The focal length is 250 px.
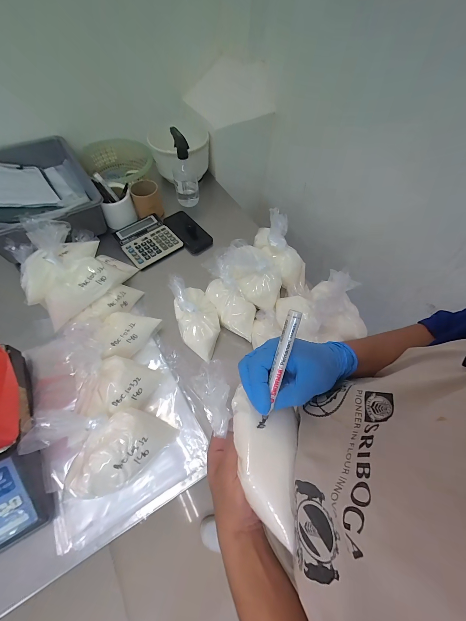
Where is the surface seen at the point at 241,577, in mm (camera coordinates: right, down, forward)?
(9, 281, 259)

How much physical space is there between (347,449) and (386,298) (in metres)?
0.709

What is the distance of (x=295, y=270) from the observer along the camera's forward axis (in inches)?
24.25

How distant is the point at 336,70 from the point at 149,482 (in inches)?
26.07

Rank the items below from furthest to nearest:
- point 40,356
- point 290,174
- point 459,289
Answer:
point 290,174, point 459,289, point 40,356

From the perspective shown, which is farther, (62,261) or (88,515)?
(62,261)

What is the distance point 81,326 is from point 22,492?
28.6cm

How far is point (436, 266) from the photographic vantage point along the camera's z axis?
0.676 metres

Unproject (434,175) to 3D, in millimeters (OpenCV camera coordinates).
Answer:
(387, -258, 472)

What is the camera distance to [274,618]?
0.237m

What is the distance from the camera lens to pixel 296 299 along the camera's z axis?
529mm

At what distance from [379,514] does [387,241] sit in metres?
0.678

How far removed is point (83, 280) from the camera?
529mm

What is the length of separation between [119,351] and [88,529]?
0.287 m

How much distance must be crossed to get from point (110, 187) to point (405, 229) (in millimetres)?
835

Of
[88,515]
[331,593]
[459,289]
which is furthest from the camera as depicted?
[459,289]

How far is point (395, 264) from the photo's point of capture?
722 mm

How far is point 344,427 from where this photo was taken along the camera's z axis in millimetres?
260

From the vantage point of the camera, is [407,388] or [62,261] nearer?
[407,388]

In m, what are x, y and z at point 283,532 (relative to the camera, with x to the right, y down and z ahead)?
(0.053, 0.234, 0.259)

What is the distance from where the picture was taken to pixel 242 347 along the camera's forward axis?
614 millimetres

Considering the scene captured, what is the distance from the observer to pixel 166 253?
715 millimetres

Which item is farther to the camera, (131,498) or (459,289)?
(459,289)
